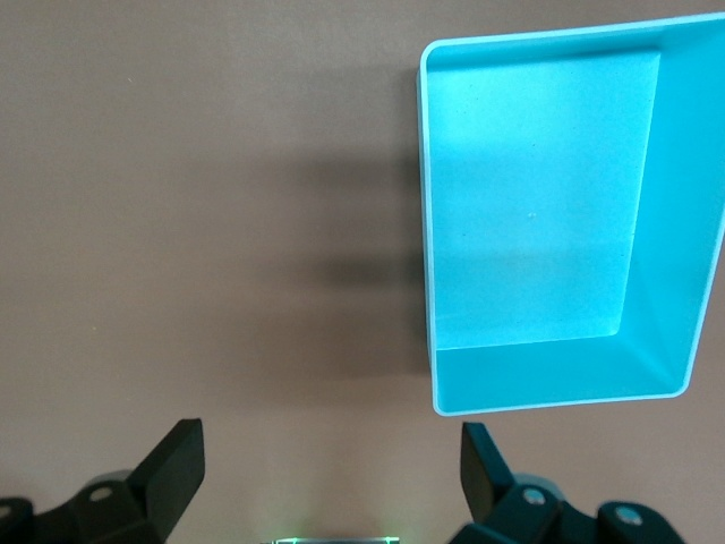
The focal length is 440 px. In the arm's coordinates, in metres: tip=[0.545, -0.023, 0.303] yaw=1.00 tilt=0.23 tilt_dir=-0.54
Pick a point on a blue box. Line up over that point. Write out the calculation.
Blue box: pixel (572, 144)
Where the gripper would land: (348, 230)
Offset right in the image ≈ 0.217 m
Offset up in the image ≈ 0.084 m
Image right, in the arm's axes = (cos(yaw), sin(yaw)) = (cos(1.00), sin(1.00)) = (0.540, 0.841)
Image up, in the arm's axes = (-sin(yaw), cos(yaw)) = (-0.841, 0.540)
Move = offset right · image right + offset up · image up = 0.217 · (0.540, 0.841) + 0.084 · (-0.841, 0.540) = (0.047, 0.228) m
Goal = tip + move = (0.545, -0.023) + (0.047, 0.228) = (0.592, 0.205) m
Distance to move = √(0.047² + 0.228²) = 0.233 m
Lined up to begin with (within 0.02 m)? 0.233 ≥ 0.02, so no
